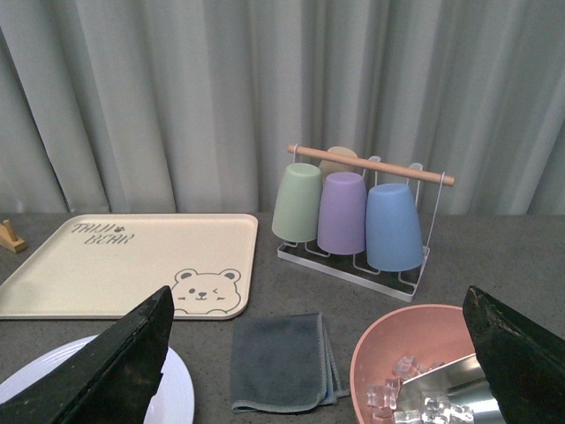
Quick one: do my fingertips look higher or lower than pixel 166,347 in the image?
The fingertips are higher in the image.
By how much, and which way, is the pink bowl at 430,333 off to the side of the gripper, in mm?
Roughly 151 mm to the right for the pink bowl at 430,333.
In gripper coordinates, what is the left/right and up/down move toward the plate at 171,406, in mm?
The in-plane displacement from the gripper axis to the plate at 171,406 amounts to 123 mm to the left and 278 mm down.
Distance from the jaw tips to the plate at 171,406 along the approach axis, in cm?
Approximately 13.6 cm.
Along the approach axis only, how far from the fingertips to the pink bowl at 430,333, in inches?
7.5 in forward.
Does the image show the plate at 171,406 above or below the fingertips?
In the image, the plate at 171,406 is below the fingertips.
